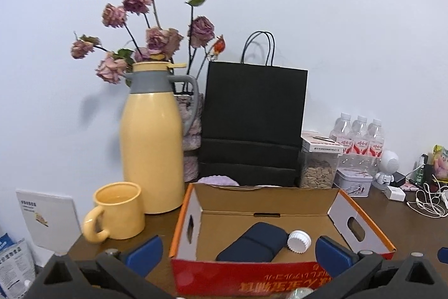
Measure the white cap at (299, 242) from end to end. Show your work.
Physical size ≈ 4.0 cm
Edges: (288, 236), (309, 247)
Apparent size = √((309 - 288)² + (247 - 236)²) = 24 px
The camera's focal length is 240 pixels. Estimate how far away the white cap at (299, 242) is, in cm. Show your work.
Distance = focal length · physical size / apparent size = 240 · 4.0 / 24 = 40.0 cm
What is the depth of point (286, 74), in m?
0.521
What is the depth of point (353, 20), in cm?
54.2
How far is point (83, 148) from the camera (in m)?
0.696
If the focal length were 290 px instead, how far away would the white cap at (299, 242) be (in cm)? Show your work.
Distance = focal length · physical size / apparent size = 290 · 4.0 / 24 = 48.3 cm
